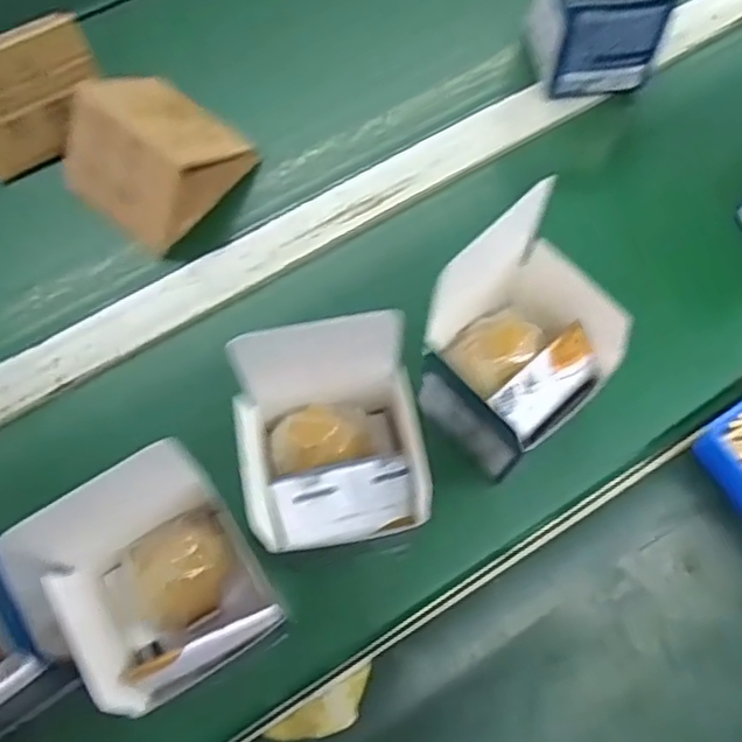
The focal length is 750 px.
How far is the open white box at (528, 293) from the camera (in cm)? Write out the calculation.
Endpoints: (554, 177), (493, 479)
Physical size ≈ 18.1 cm
Apparent size = √((554 − 493)² + (479 − 177)²) = 308 px
Distance = focal length × physical size ÷ apparent size = 750 × 18.1 ÷ 308 = 44.1 cm
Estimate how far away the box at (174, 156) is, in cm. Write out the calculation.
Endpoints: (75, 89), (219, 202)
Physical size ≈ 13.1 cm
Apparent size = √((219 − 75)² + (202 − 89)²) = 183 px
Distance = focal length × physical size ÷ apparent size = 750 × 13.1 ÷ 183 = 53.7 cm
